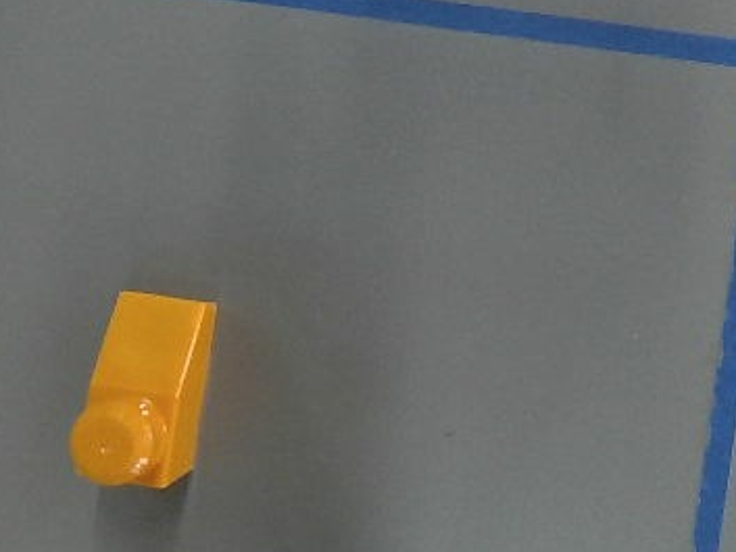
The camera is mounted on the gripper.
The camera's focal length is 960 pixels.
1. How far is point (x=30, y=475) from me, looking through this camera? Use m.
0.363 m.
2. how far between point (x=255, y=123) and point (x=453, y=330)
Use m.
0.107 m.
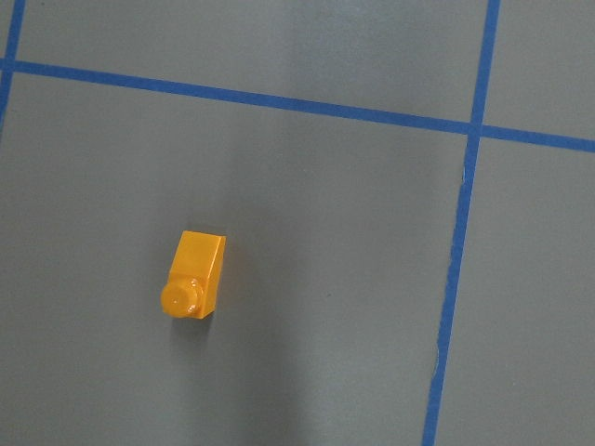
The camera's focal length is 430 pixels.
3. How far is point (x=150, y=124) from me, looking through this camera? Use m.
0.366 m.
4. how far between point (x=216, y=151) and point (x=373, y=63)
Use m.
0.152 m.
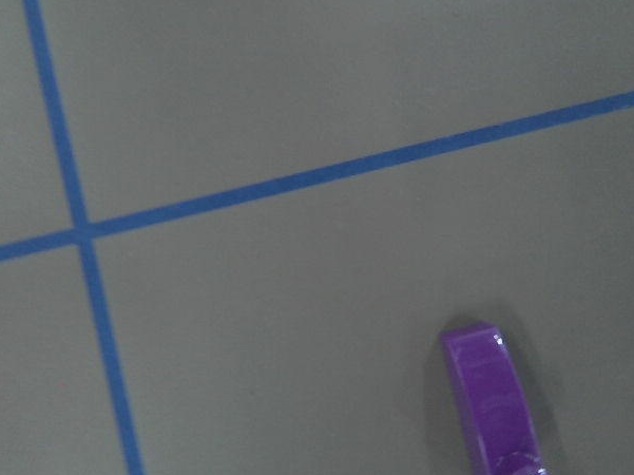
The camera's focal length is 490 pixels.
5. How far is point (x=146, y=378) from me, looking through this camera? Use m.
0.327 m.
6. how far between point (x=388, y=367) and point (x=249, y=419)
Use m.
0.099 m.
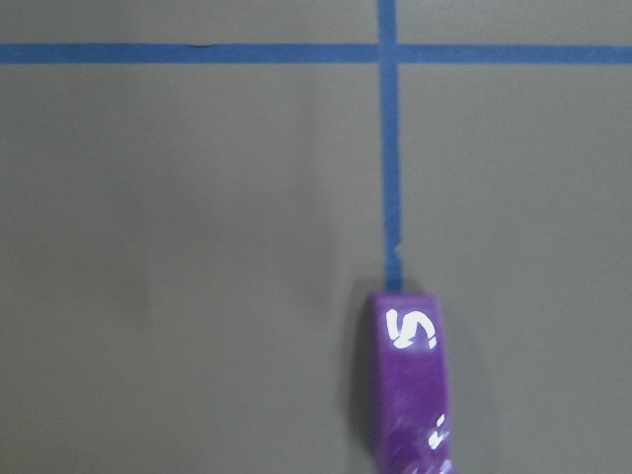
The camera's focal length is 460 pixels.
7. How far is point (x=126, y=64) from me, looking through this camera? Use m.
0.233 m.
8. how far between point (x=604, y=380) and point (x=419, y=88)
Use m.
0.190 m.
